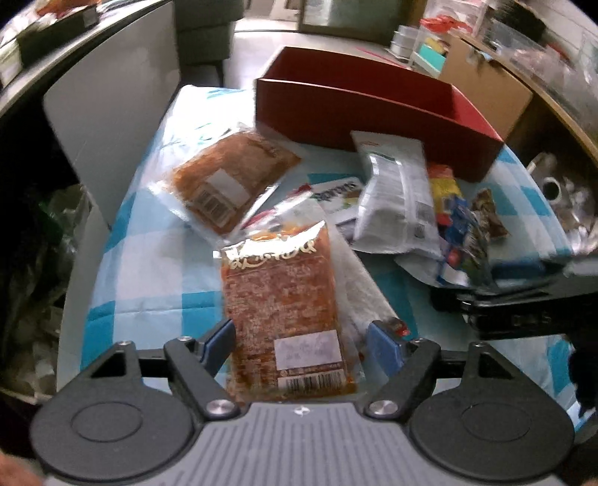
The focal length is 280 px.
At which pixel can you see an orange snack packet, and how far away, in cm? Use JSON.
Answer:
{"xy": [280, 310], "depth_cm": 15.0}

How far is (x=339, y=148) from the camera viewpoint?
278 mm

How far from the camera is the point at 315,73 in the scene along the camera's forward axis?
1.080ft

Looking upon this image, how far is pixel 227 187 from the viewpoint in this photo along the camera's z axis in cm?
21.2

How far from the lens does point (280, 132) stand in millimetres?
269

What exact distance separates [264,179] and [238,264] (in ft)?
0.339

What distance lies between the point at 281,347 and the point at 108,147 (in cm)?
40.1

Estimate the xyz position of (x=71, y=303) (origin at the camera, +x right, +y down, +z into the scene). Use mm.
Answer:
(-255, 48, 227)

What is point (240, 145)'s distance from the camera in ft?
0.765

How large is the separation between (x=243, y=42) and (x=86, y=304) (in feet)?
5.194

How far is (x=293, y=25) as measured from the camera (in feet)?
4.790

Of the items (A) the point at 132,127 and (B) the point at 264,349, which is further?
(A) the point at 132,127

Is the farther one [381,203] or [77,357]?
[77,357]

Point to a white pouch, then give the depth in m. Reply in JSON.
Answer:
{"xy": [396, 194], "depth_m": 0.201}

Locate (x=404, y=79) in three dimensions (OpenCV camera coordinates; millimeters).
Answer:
(154, -271, 334)

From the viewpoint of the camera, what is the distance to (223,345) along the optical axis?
12.0cm

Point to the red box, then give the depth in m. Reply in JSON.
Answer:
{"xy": [374, 112], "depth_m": 0.238}

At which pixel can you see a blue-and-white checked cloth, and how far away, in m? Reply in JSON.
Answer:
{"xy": [150, 269], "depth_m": 0.188}

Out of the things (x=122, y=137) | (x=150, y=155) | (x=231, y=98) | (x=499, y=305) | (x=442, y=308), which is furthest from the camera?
(x=122, y=137)

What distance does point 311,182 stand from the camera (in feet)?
0.825

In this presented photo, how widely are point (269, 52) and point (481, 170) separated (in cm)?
130.2
